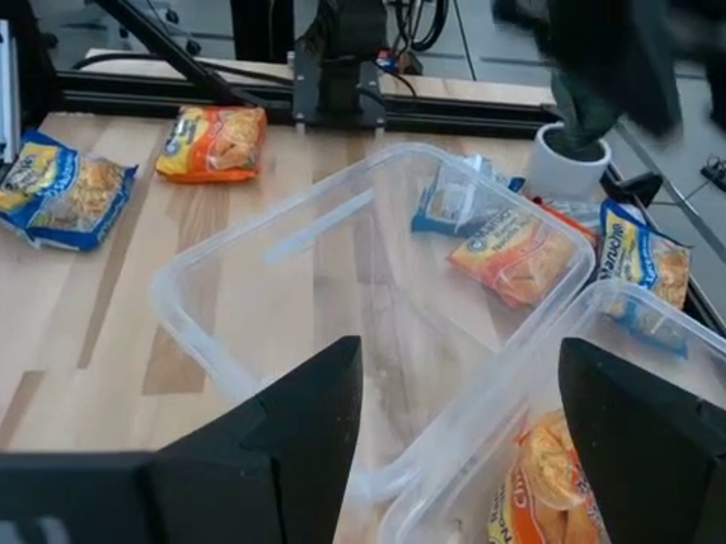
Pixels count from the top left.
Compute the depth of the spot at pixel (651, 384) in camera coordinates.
approx. 7.6 centimeters
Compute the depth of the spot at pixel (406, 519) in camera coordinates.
approx. 21.2 centimeters
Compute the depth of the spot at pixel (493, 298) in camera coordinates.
approx. 49.5 centimeters
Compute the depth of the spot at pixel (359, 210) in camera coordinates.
approx. 39.6 centimeters
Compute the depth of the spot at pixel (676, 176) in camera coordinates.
approx. 237.9 centimeters
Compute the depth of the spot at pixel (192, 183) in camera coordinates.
approx. 59.0 centimeters
